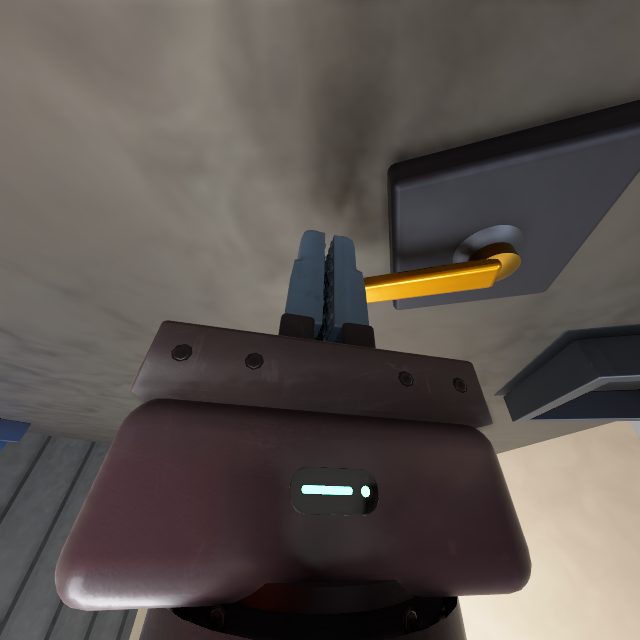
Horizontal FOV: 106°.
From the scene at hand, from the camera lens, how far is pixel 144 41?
0.09m

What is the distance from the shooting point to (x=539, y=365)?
0.972ft

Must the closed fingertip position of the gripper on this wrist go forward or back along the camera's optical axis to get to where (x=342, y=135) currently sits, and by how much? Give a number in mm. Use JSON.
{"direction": "back", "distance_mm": 22}

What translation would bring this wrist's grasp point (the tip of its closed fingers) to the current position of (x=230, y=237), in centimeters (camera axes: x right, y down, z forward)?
(-5.8, -2.2, 2.6)

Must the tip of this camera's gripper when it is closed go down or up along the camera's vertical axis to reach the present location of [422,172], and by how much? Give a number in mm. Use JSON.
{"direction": "up", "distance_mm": 34}

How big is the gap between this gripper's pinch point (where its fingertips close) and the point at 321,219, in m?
0.03

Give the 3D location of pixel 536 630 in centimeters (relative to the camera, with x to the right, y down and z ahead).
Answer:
(142.9, 204.9, 157.7)

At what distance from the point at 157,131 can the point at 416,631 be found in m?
0.18

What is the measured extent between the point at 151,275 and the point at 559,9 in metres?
0.24

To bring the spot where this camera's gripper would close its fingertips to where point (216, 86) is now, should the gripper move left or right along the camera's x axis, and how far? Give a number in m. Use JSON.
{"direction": "left", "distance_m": 0.041}

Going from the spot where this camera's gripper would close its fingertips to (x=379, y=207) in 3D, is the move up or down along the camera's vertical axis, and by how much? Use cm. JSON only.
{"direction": "up", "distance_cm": 3.2}

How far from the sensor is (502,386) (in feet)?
1.20

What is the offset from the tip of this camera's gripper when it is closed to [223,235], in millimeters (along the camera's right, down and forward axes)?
(-62, -23, 25)

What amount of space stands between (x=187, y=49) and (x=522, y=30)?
11.5 cm

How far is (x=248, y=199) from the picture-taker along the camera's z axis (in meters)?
0.13

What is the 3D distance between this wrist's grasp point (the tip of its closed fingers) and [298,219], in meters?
0.03

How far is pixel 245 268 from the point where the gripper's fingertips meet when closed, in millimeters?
74

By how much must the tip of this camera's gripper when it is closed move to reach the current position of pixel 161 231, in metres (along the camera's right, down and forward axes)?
(-0.101, -0.025, 0.024)

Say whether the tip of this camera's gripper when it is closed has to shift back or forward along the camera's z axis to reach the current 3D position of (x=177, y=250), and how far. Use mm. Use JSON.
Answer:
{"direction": "forward", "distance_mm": 36}

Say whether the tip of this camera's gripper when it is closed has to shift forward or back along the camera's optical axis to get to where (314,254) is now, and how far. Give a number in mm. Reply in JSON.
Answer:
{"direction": "back", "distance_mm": 27}
